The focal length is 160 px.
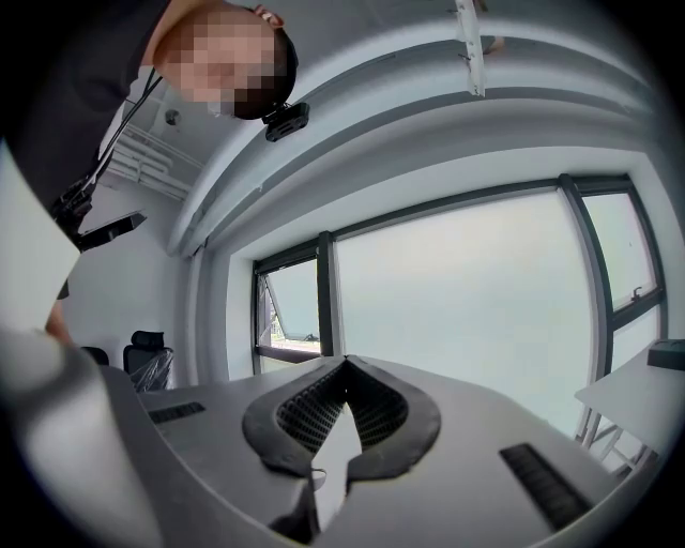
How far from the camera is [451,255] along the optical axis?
78.2 cm

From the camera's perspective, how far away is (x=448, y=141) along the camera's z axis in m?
0.526

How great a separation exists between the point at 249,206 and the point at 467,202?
1.433 metres

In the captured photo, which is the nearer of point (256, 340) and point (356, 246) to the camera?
point (356, 246)

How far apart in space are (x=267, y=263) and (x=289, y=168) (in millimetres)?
901

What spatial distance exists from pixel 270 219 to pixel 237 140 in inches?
22.12

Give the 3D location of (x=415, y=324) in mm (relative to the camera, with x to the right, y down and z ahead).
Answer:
(385, 281, 820)

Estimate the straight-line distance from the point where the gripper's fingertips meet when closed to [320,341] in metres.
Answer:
0.968

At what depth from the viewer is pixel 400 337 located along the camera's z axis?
848 millimetres

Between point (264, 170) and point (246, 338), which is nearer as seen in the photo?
point (264, 170)

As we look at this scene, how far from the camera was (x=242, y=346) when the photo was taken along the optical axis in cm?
124.1

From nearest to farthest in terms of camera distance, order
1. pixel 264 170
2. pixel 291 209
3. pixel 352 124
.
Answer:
pixel 352 124 → pixel 264 170 → pixel 291 209

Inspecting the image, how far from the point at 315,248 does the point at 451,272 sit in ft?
2.917

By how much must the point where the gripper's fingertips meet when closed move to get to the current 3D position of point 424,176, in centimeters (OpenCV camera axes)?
(36.3, -49.2, 51.6)

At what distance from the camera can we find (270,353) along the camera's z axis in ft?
4.016

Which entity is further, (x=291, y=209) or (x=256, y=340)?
(x=256, y=340)

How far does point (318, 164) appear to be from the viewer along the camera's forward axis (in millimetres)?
803

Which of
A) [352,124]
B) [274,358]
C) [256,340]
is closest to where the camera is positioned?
[352,124]

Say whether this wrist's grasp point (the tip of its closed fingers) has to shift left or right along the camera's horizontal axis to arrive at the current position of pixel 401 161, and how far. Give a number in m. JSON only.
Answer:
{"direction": "right", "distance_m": 0.265}

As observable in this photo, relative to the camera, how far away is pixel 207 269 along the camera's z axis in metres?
1.591

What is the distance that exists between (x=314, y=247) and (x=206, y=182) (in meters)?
0.832

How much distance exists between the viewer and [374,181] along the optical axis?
0.684 m

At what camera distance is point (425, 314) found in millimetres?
806

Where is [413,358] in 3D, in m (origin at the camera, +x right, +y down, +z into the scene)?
(0.377, 0.466, 0.794)

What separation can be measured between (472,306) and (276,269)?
1.439 meters

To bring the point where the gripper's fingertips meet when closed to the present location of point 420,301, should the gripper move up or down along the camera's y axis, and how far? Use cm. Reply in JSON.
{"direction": "down", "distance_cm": 9.9}

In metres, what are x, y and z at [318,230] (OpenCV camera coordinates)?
(-0.183, -0.294, 1.081)
